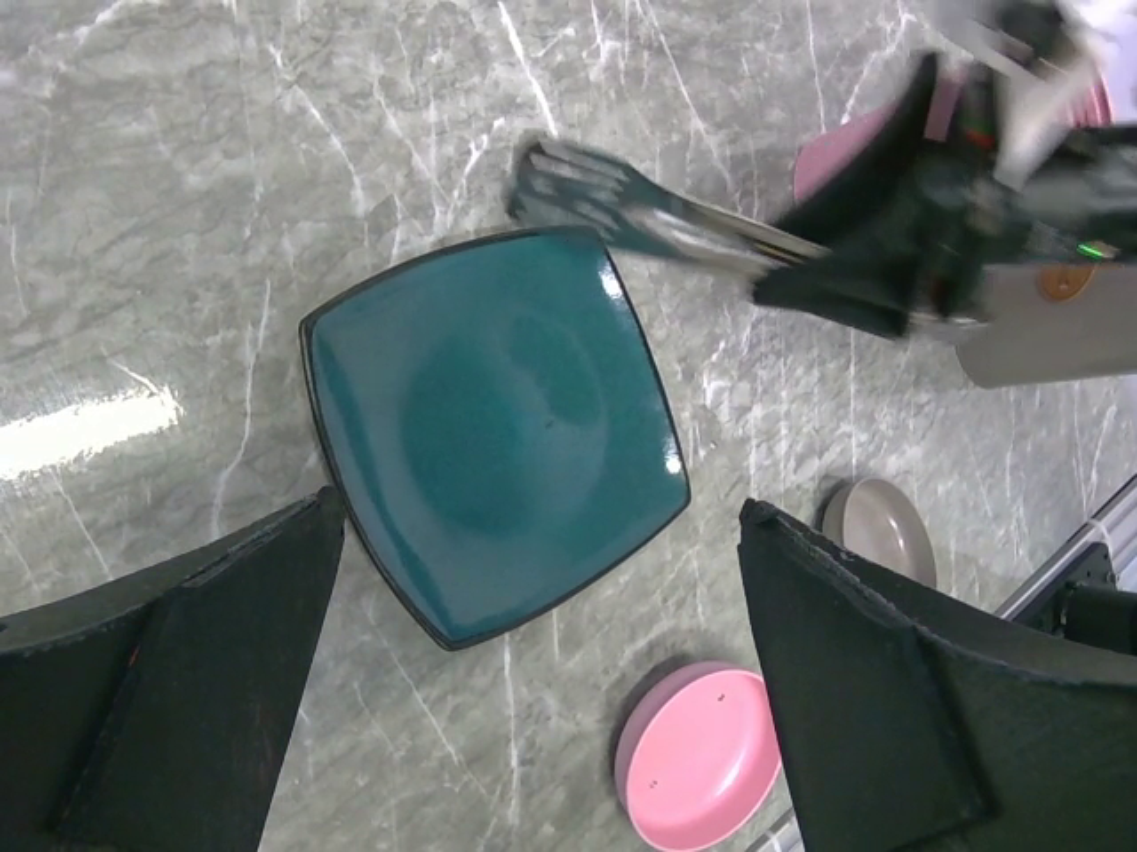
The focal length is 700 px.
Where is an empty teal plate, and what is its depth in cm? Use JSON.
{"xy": [489, 435], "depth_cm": 35.1}
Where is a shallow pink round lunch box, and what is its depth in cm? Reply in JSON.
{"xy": [702, 755], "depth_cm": 42.2}
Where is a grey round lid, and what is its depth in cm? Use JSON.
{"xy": [889, 529], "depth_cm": 53.1}
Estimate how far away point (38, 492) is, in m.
0.268
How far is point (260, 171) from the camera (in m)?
0.314
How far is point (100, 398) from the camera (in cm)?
27.9
